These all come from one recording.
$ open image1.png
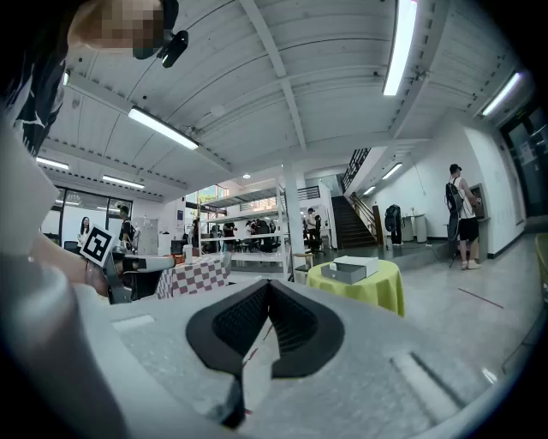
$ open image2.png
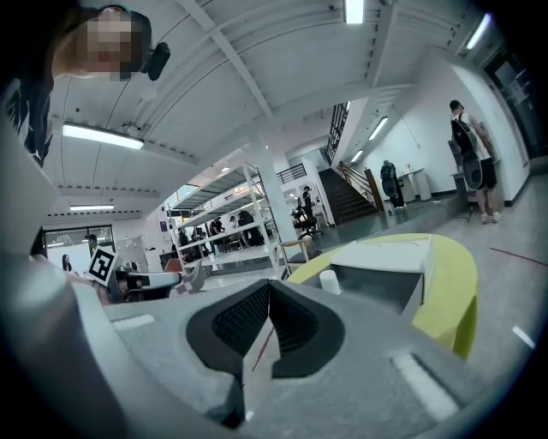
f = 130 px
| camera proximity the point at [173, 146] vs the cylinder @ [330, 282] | The cylinder @ [330, 282] |
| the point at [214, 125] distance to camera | 6 feet |
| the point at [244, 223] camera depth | 10 feet |
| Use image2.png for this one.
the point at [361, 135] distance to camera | 11 feet |
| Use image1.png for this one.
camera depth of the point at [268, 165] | 10 feet |
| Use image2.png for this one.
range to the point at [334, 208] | 11 feet |
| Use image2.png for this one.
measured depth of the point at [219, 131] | 7 feet |
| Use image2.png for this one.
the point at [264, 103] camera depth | 5 feet |
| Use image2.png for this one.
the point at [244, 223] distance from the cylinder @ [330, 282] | 9 feet |
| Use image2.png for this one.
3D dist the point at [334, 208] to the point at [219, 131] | 11 feet |
